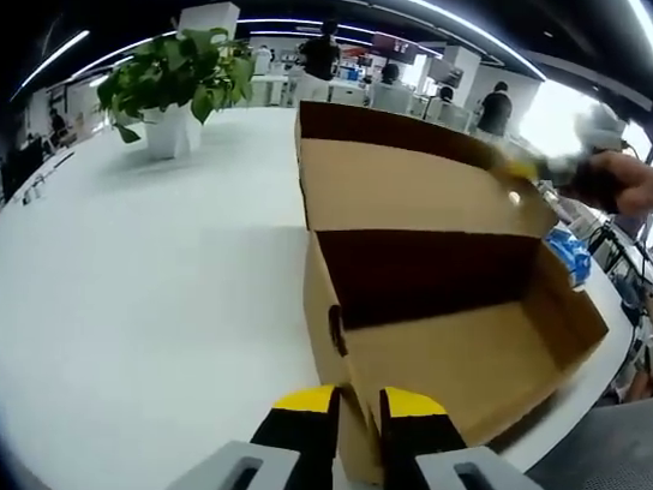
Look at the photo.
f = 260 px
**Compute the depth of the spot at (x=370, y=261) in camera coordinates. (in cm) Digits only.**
18.2

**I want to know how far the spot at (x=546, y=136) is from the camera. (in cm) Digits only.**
283.6

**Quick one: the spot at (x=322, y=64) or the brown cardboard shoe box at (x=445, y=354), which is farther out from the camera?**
spot at (x=322, y=64)

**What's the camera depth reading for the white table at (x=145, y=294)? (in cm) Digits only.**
20.9

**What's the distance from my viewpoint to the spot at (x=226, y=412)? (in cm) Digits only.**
14.5

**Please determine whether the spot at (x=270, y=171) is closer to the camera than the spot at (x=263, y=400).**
Nope.

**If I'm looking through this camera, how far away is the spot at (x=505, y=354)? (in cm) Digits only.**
18.2

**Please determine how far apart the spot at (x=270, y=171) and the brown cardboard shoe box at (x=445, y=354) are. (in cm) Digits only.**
39.6

